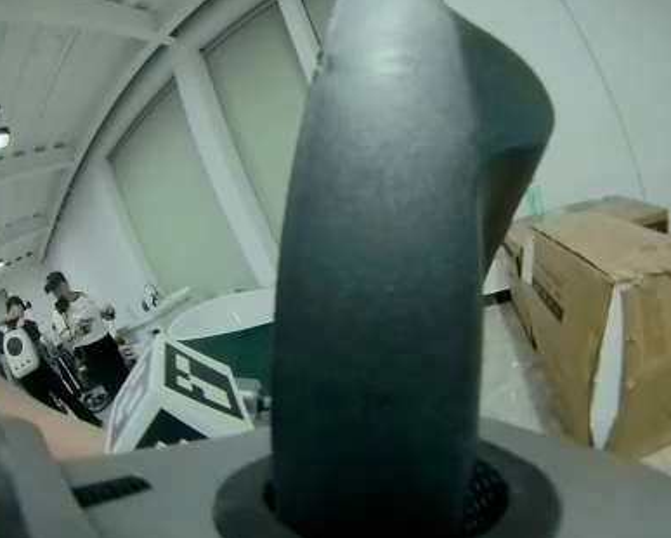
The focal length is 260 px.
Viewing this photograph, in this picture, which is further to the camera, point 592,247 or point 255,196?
point 255,196

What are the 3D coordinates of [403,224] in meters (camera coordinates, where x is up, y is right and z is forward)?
(0.009, 0.014, 0.054)

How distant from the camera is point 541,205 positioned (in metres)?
0.968

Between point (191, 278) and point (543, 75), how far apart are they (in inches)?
123.98

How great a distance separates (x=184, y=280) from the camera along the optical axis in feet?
8.465

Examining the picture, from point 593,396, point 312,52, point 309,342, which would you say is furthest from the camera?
point 312,52

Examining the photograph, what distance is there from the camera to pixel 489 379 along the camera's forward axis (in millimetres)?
990

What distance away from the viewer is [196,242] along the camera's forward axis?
2.329 meters

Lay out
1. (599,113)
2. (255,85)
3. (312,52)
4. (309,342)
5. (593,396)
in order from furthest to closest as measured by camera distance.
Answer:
1. (255,85)
2. (312,52)
3. (599,113)
4. (593,396)
5. (309,342)

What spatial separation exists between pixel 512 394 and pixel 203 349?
1.618 m

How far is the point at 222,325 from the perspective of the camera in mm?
1864

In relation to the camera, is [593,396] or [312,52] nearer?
[593,396]

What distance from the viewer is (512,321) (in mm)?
1244

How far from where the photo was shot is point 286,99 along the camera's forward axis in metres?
1.648

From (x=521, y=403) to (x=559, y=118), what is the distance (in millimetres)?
1452

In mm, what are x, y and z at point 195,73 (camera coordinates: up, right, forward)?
(1433, -1115, 1671)

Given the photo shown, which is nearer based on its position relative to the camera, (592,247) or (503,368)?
(592,247)

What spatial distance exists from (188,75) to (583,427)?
2.897 meters

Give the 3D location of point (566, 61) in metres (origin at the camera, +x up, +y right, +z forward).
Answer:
(1.146, 1.149, 0.832)

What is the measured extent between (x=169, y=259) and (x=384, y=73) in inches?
120.02

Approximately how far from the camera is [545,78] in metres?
0.919

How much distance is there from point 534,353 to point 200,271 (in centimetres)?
267.8

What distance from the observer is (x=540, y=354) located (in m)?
0.860
